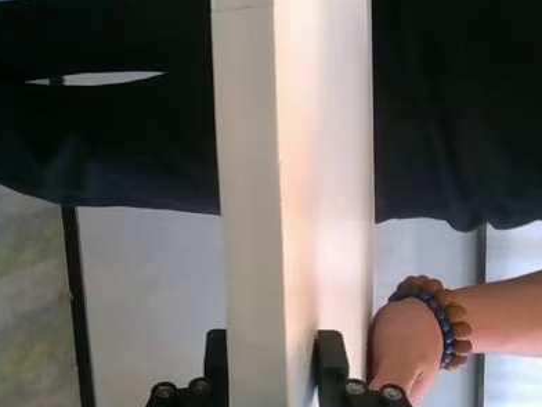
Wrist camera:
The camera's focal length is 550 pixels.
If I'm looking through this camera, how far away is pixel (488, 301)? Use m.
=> 0.444
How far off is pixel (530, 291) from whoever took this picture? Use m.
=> 0.457
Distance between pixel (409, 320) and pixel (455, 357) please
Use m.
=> 0.048
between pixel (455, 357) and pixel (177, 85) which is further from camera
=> pixel (177, 85)
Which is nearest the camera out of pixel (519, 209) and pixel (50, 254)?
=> pixel (519, 209)
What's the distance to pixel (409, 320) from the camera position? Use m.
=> 0.413
